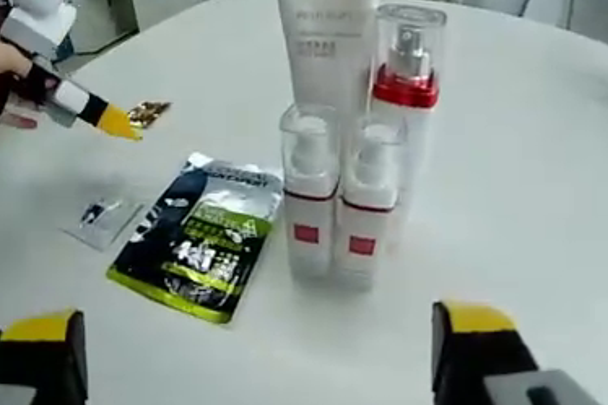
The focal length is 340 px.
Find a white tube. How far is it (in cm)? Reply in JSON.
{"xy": [327, 4], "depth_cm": 17.2}
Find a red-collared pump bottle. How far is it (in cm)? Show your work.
Pixel: (309, 129)
Edge pixels: (285, 191), (335, 191)
Size in pixels = 335 - 285 = 50 px
True size ≈ 2.6 cm
Distance from the camera = focal length × true size / size in pixels = 340 × 2.6 / 50 = 17.7 cm
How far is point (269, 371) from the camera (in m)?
0.18
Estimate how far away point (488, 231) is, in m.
0.23
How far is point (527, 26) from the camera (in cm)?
69.9
